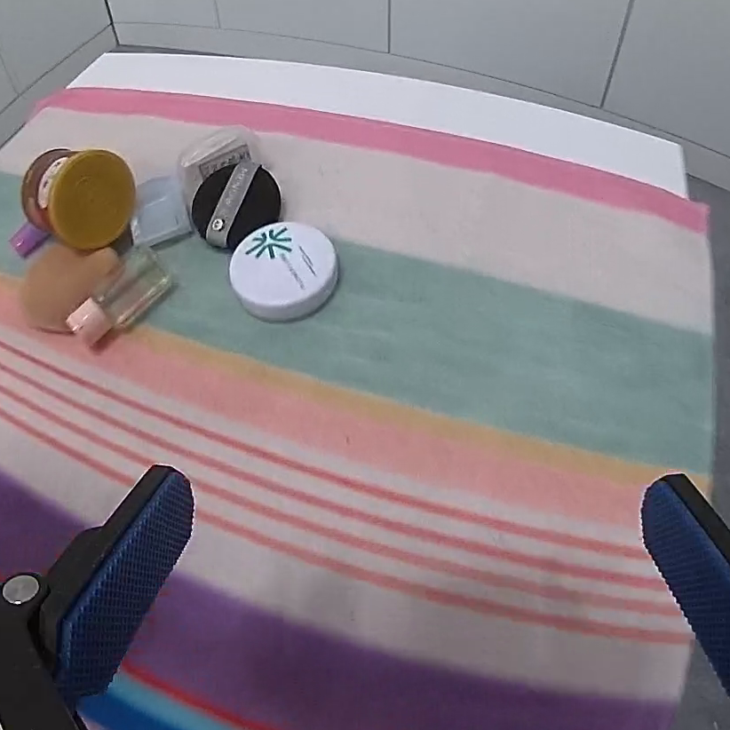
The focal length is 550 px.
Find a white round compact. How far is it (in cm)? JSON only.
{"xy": [283, 272], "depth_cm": 26.9}
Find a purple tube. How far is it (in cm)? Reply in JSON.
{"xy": [26, 241], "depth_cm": 28.8}
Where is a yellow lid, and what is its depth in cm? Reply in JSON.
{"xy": [79, 199], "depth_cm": 25.4}
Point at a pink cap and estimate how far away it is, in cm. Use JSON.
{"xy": [91, 321], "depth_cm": 24.5}
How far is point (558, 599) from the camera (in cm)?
20.1
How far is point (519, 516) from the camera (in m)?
0.222
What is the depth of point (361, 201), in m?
0.320
